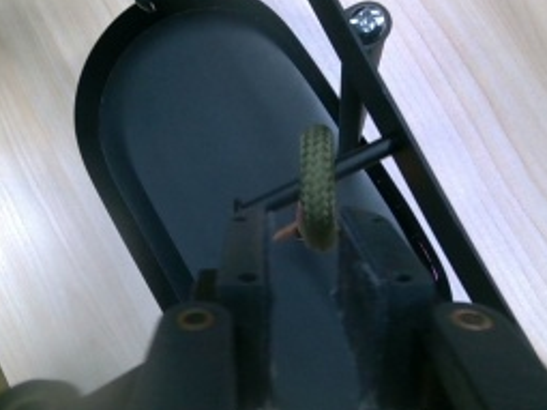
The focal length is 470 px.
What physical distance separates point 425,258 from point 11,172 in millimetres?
287

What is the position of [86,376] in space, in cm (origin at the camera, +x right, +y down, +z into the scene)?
(-12.7, 11.7, 31.1)

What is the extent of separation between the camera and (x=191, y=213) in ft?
1.011

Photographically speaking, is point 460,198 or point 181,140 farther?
point 181,140

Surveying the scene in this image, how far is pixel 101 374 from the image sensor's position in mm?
310

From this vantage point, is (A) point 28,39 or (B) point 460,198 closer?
(B) point 460,198

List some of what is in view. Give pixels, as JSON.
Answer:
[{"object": "cord", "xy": [318, 185]}, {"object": "peg", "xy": [346, 162]}]

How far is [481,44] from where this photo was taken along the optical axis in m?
0.295

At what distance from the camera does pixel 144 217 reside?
12.25 inches

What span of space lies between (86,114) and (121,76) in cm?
3.8

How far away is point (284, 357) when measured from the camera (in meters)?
0.296

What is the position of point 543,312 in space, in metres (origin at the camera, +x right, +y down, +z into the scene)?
(0.162, 0.064, 0.280)

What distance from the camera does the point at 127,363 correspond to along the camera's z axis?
30.8 centimetres

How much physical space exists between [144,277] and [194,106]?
118 mm

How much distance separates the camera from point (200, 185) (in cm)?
30.9

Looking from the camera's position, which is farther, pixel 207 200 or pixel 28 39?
pixel 28 39

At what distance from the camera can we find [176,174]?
1.022ft

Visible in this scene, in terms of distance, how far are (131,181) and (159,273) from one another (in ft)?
0.214
